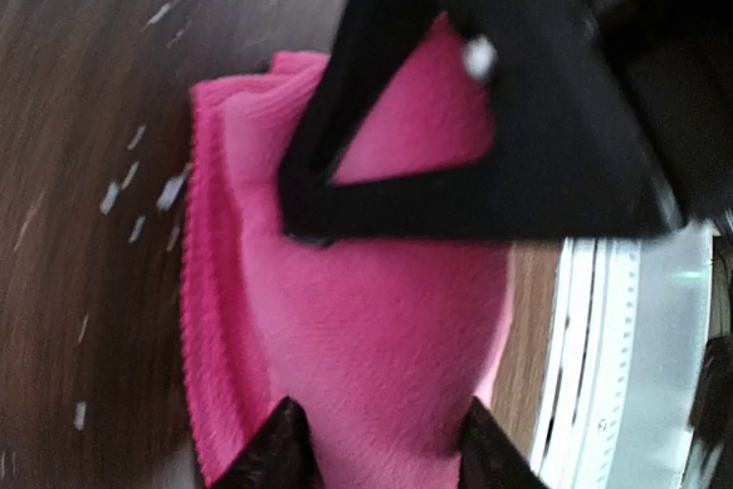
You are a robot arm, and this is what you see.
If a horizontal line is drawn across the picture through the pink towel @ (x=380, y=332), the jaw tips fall below it.
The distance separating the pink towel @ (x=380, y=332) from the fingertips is 3.1 centimetres.
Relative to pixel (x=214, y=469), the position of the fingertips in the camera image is higher.
